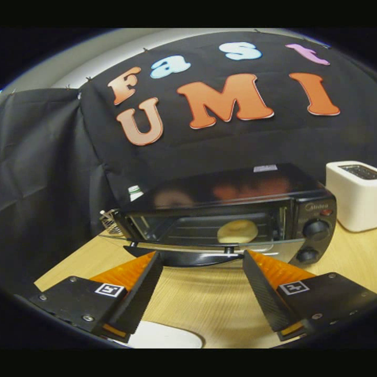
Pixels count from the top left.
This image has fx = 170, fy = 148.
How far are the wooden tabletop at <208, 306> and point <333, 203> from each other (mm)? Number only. 277
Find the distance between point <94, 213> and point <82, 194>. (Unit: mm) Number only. 184
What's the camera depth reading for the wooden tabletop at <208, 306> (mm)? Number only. 225
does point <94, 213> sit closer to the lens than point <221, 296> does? No.
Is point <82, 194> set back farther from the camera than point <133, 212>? Yes.
